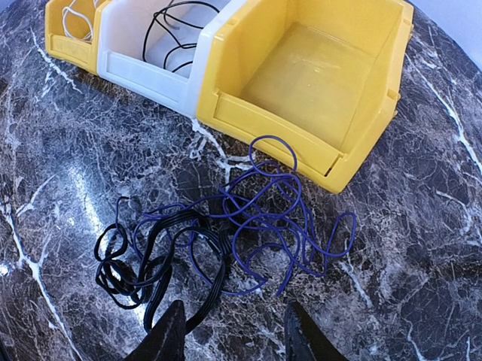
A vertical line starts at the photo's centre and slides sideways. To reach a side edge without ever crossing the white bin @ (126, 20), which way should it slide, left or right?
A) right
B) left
A
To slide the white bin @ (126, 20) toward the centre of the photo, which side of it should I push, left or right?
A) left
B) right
A
